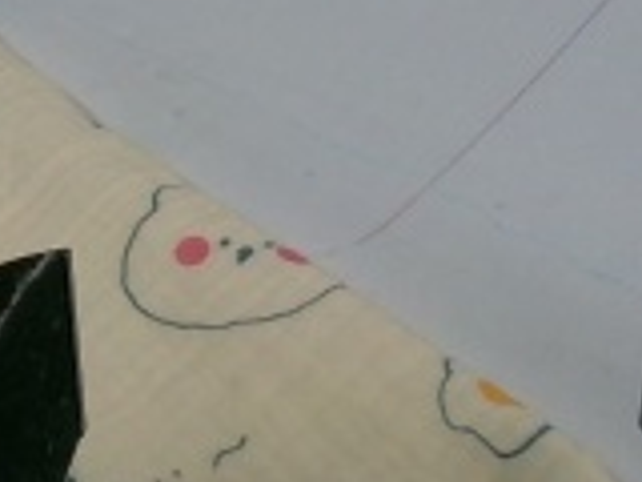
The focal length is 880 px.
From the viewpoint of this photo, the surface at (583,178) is 19.8 cm away.
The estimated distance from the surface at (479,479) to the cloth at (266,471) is 3.6 cm.
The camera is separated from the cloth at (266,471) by 15.1 cm.
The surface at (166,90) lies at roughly 25.9 cm from the camera.
